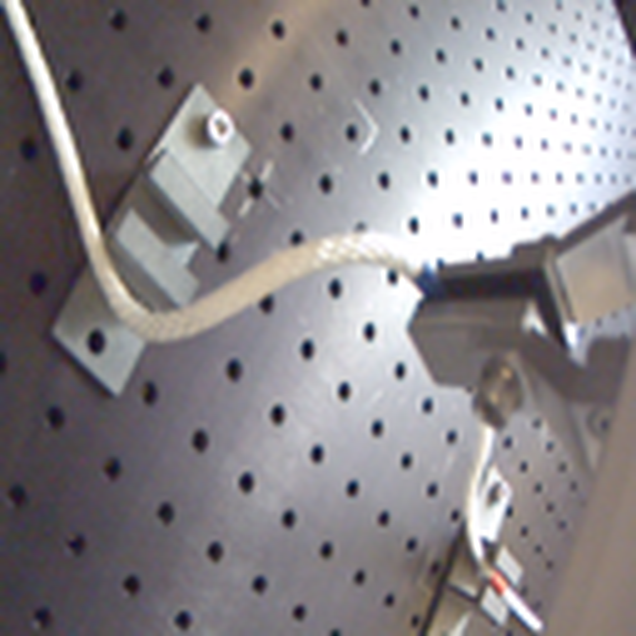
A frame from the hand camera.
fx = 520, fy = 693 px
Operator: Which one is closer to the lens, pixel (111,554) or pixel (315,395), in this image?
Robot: pixel (111,554)
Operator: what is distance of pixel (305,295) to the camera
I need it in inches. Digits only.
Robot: 8.4
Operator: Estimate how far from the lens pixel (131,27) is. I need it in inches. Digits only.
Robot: 6.6
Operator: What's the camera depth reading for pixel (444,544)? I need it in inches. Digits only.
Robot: 10.5
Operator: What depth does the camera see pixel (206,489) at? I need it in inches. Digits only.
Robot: 7.4
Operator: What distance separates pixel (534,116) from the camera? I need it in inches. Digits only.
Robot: 12.4
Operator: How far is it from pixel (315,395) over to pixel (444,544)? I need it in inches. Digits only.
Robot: 4.2
